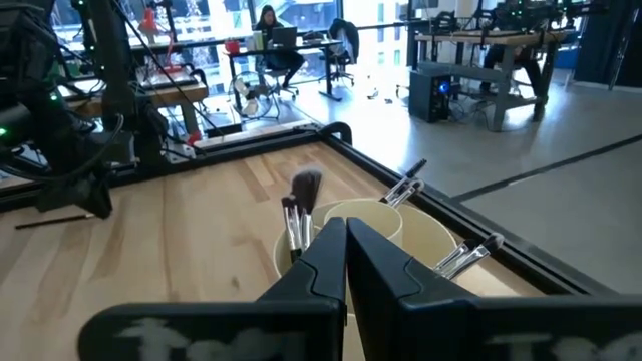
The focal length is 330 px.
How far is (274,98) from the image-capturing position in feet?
13.88

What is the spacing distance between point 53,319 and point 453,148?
2868 millimetres

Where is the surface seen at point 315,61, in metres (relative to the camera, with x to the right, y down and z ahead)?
(-0.060, -1.757, 4.953)

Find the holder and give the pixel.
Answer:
[373,223]

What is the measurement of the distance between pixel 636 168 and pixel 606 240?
1056 mm

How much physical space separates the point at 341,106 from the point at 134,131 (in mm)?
3807

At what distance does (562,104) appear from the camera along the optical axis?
12.101 feet

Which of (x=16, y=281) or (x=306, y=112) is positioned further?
(x=306, y=112)

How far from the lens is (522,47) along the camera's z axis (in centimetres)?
307.0

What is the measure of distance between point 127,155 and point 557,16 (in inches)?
152.05

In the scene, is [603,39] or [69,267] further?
[603,39]

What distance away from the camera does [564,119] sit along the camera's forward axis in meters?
3.25

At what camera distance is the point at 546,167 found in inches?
93.08

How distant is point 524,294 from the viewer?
1.071 feet

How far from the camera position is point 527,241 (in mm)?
1650

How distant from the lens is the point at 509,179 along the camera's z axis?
224.0 centimetres

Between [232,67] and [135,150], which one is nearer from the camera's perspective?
[135,150]

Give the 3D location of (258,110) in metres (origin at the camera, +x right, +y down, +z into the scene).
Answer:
(-0.740, -0.806, 3.956)
